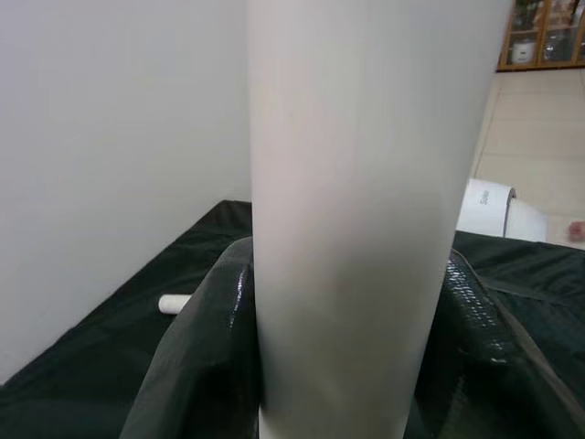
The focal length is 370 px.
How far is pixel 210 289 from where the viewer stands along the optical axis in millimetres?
65

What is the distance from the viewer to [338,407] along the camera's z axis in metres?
0.07

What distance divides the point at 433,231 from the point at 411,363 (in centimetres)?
2.4

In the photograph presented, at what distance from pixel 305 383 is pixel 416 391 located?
2.4 cm

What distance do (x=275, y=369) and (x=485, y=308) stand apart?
0.122ft

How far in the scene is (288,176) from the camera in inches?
2.14

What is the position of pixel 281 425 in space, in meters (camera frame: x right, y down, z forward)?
(-0.002, 0.039, 0.070)

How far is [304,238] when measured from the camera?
55 mm

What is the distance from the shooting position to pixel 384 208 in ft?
0.17

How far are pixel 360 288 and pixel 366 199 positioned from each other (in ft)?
0.04

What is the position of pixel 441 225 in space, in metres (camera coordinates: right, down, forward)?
(0.022, 0.001, 0.056)

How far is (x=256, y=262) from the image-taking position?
6.2cm

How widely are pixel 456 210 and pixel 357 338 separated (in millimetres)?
25

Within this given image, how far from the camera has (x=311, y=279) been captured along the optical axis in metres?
0.06

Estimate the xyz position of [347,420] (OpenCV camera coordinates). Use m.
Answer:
(0.009, 0.036, 0.066)

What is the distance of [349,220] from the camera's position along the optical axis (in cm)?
5.3

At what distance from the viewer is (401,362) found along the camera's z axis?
6.2 centimetres

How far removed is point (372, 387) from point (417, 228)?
0.094 feet
